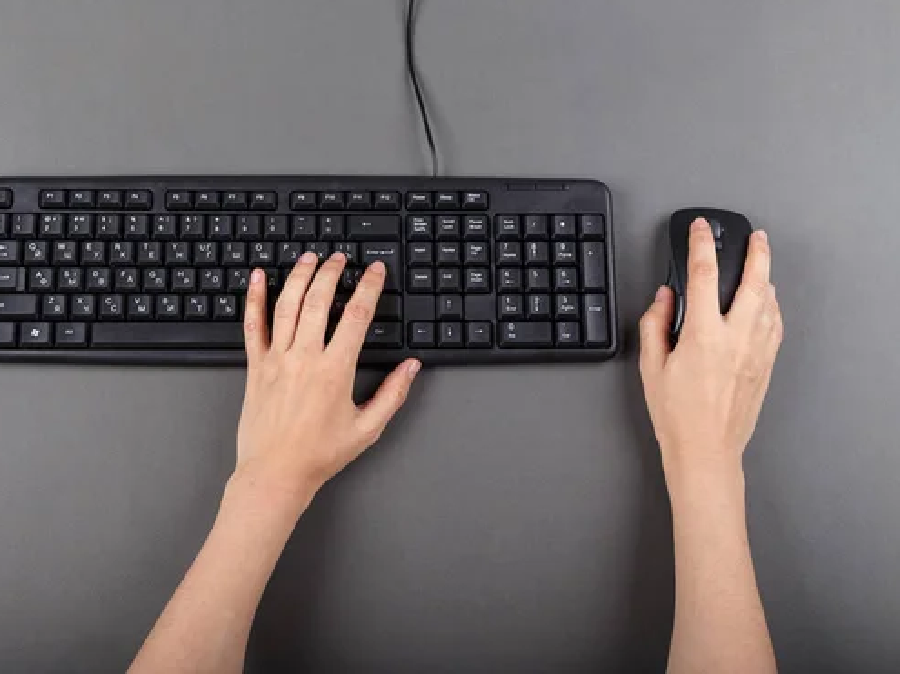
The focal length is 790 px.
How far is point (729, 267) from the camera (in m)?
0.672
